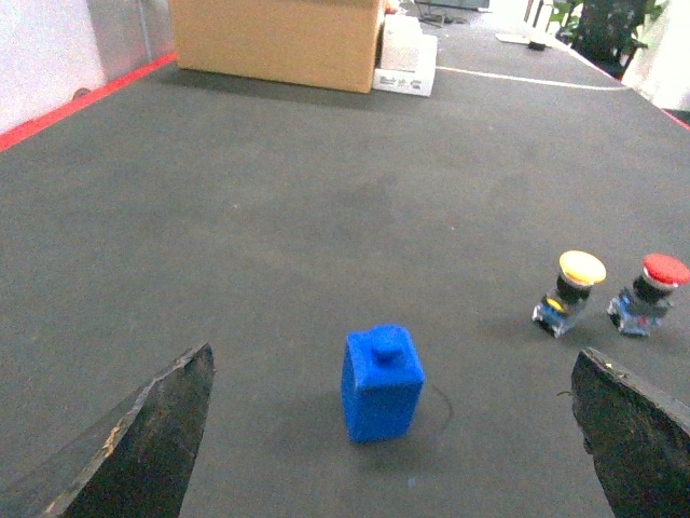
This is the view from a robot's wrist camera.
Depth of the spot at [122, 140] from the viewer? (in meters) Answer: Roughly 0.696m from the viewpoint.
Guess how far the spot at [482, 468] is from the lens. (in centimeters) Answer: Its depth is about 31.0cm.
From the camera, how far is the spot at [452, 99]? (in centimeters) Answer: Estimated at 103.2cm.
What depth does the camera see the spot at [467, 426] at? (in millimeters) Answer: Somewhere near 336mm.
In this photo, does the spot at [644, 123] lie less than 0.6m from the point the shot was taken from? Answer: no
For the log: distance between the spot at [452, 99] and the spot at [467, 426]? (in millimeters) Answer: About 885mm.
